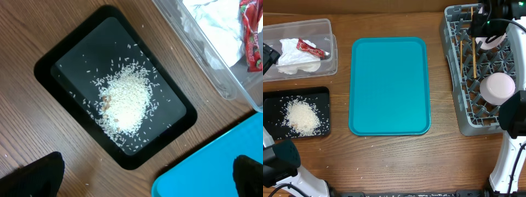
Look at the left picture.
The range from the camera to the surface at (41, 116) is 0.384 meters.
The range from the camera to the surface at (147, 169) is 0.403 meters.
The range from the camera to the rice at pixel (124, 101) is 0.372 meters.
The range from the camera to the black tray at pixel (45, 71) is 0.365 meters.
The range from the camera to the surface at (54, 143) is 0.396 meters.
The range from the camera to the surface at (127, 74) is 0.361 meters.
